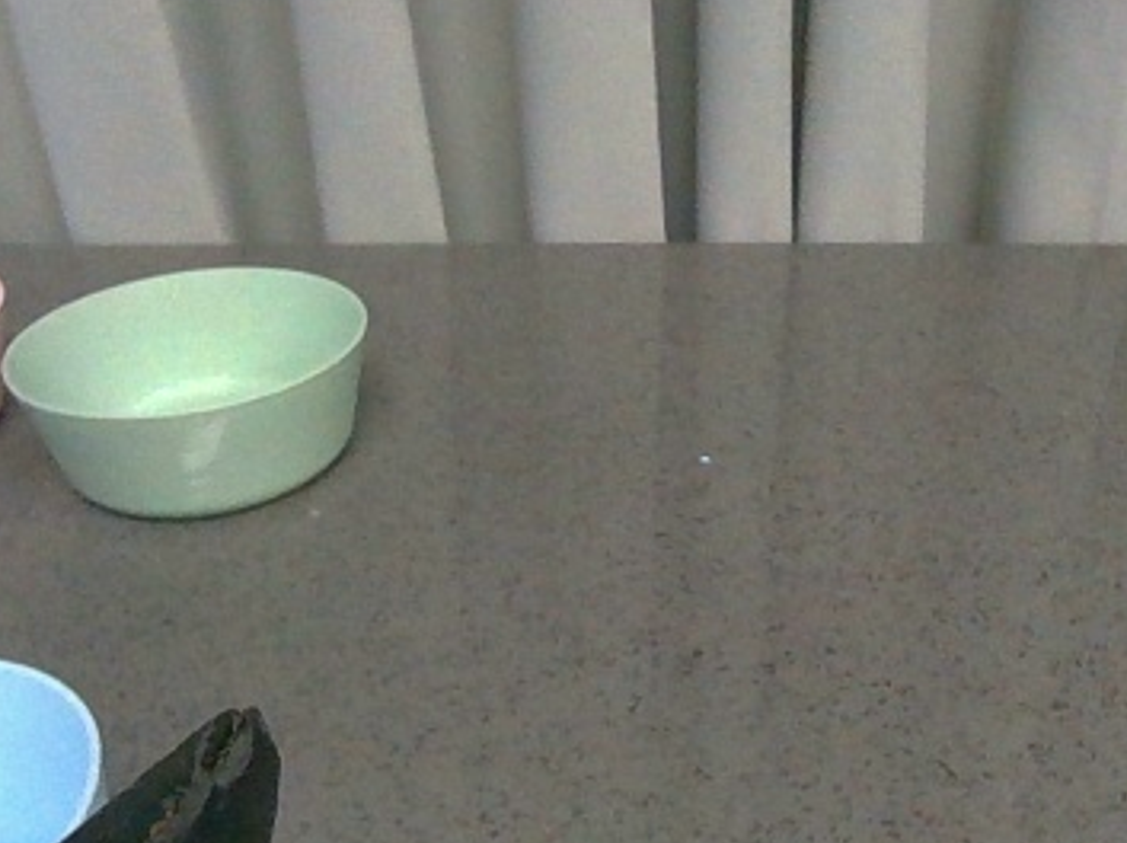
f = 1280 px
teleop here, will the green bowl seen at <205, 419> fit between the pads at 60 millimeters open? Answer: No.
